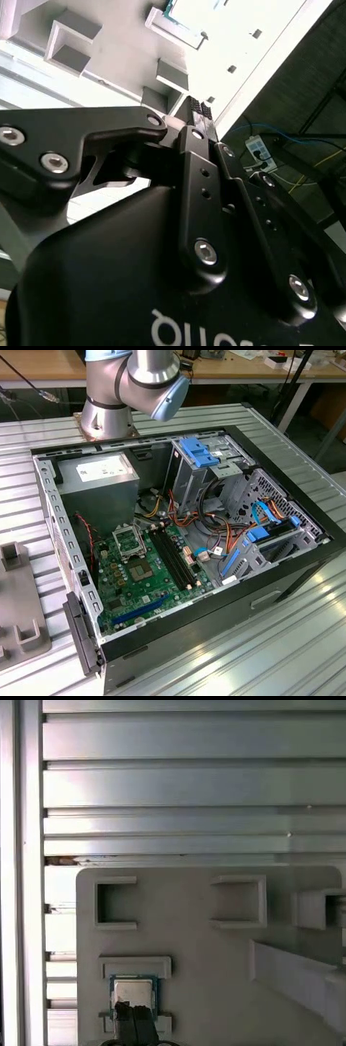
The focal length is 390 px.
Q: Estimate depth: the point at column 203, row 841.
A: 332 mm
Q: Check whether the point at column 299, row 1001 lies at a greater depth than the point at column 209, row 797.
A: No
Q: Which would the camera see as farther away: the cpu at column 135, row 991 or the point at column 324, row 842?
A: The point at column 324, row 842
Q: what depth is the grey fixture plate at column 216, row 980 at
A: 318 mm
